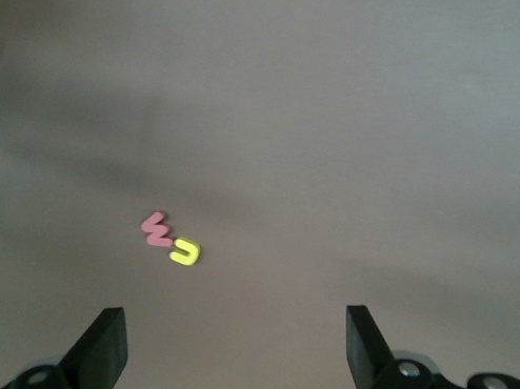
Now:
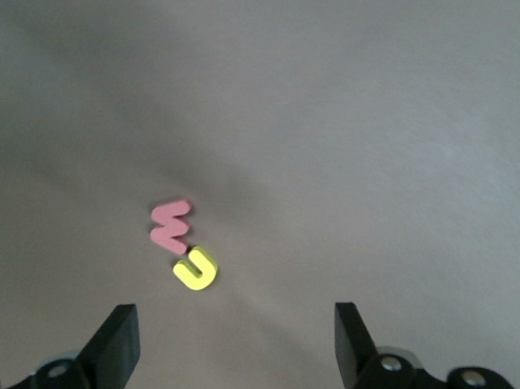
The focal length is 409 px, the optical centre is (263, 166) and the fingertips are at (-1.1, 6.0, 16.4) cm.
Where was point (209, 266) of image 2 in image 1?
[193, 248]
